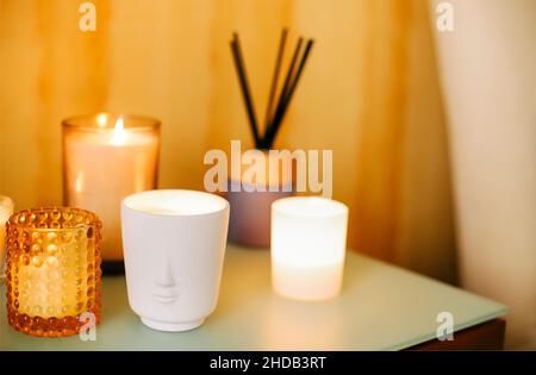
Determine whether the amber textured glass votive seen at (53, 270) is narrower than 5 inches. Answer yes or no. Yes.
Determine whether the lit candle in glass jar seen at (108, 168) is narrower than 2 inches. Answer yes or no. No.
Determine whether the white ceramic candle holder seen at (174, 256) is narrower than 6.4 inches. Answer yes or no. Yes.
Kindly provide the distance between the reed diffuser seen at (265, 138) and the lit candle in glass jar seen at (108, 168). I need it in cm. Best guess: 18.3 centimeters.
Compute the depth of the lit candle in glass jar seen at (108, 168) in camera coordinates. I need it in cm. Its depth is about 98.5 centimeters.
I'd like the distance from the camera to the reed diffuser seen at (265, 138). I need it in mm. The reed diffuser seen at (265, 138) sits about 1103 millimeters away.
